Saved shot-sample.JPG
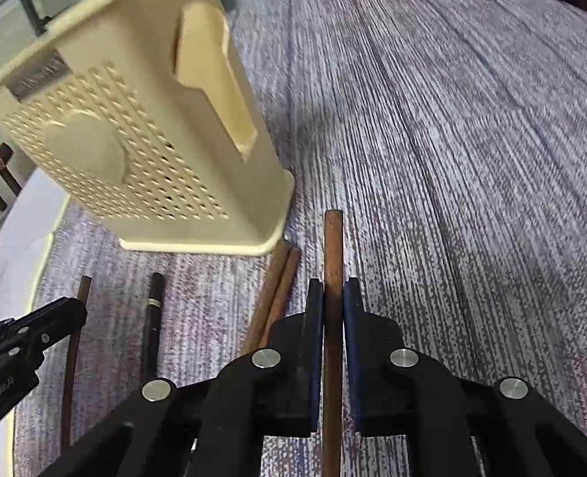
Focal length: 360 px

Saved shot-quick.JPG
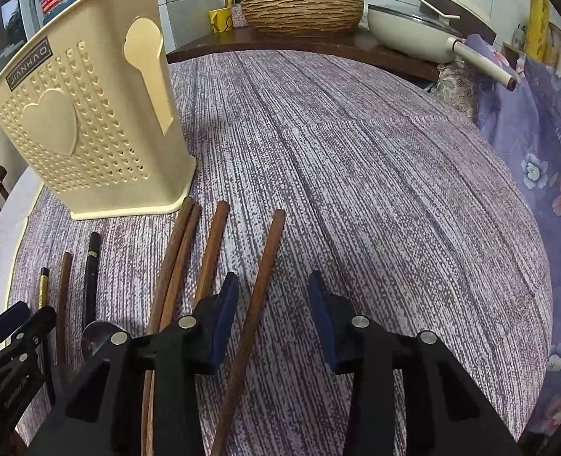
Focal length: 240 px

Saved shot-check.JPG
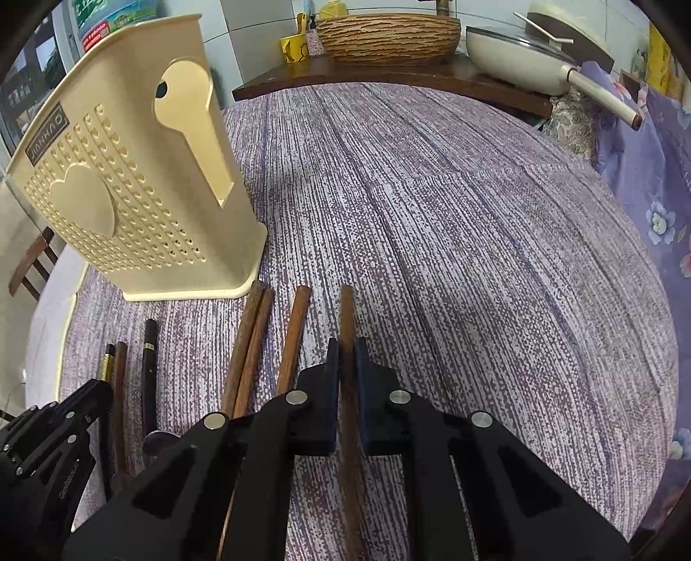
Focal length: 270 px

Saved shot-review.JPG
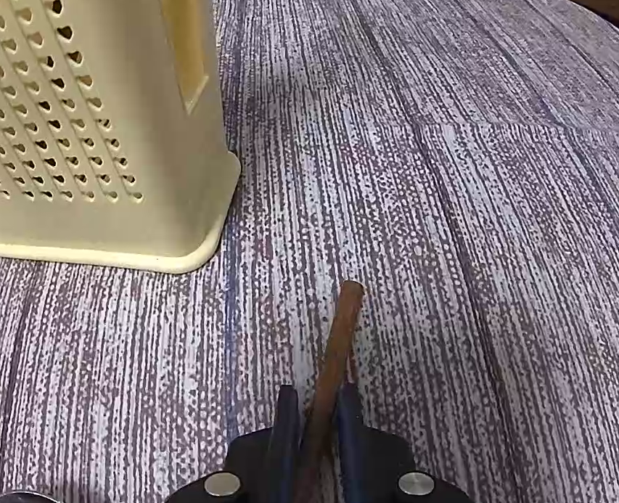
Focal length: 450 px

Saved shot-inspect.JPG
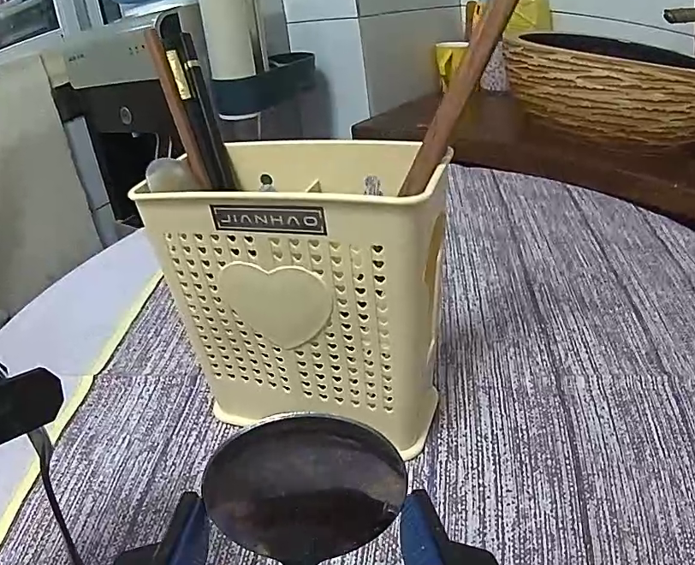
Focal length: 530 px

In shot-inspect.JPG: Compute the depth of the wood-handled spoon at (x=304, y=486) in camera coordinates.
4.4 inches

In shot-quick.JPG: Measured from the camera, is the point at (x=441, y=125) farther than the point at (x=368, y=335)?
Yes

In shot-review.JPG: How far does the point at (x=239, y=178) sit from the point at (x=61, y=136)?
3.3 inches

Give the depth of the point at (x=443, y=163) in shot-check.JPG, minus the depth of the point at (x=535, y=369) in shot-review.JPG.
3.2 inches

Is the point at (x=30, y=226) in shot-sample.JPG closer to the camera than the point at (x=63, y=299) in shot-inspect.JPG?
Yes

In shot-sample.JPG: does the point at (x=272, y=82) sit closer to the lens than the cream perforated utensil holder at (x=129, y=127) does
No

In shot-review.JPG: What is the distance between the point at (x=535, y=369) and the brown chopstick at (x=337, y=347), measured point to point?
2.6 inches

